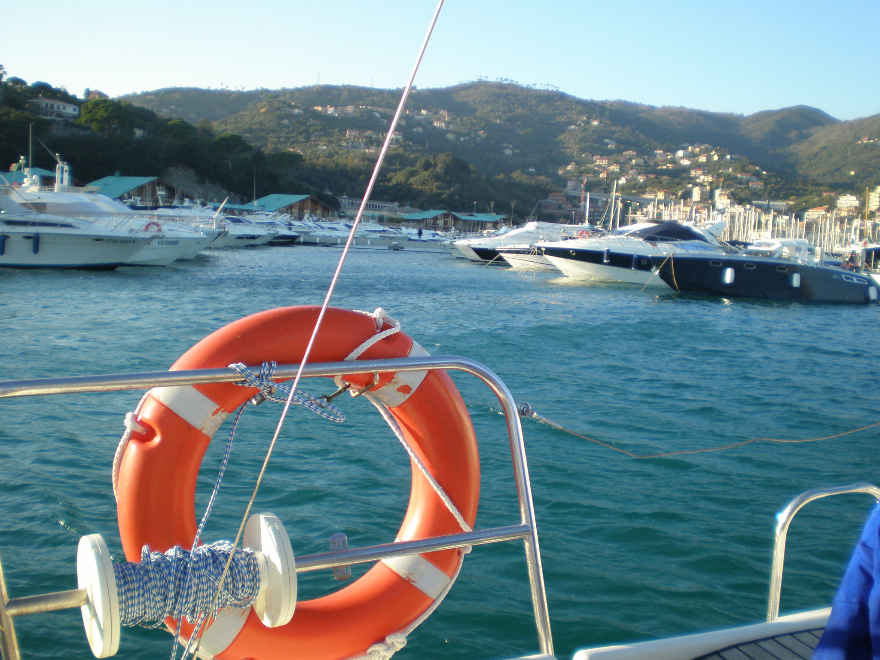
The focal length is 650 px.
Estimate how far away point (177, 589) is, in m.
1.473
